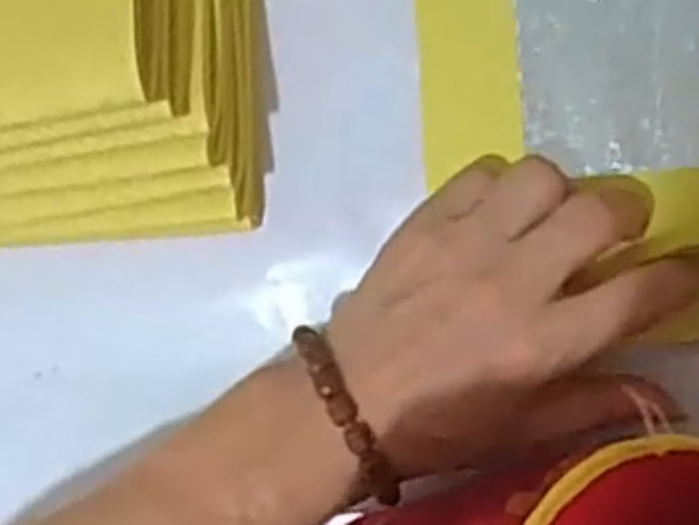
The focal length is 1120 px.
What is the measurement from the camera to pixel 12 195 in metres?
0.397

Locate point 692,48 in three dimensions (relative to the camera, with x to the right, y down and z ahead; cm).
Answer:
(12.0, -7.5, 37.9)

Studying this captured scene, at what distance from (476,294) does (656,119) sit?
101 mm

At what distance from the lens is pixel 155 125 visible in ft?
1.189

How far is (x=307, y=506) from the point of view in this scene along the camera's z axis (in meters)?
0.345

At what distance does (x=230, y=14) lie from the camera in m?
0.403

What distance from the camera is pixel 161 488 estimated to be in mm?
350

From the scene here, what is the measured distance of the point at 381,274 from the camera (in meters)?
0.360

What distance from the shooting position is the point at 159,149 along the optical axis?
0.376m

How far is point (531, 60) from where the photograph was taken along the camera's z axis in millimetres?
390

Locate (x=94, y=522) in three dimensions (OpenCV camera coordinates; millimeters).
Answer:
(-71, 74, 345)

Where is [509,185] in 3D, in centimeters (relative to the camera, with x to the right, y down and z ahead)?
(5.1, -2.5, 35.3)

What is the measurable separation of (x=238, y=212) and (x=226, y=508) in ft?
0.342

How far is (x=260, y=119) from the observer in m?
0.420
